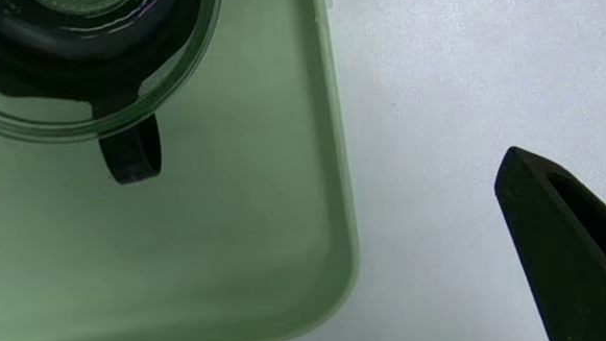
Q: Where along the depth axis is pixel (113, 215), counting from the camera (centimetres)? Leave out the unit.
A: 22.1
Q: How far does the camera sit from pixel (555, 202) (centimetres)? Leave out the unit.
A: 10.7
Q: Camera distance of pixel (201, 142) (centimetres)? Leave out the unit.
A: 21.2
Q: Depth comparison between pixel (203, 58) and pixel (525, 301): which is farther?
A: pixel (525, 301)
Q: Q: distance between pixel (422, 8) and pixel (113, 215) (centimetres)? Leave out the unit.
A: 11.5
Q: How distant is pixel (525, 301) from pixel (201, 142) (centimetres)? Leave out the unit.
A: 13.4
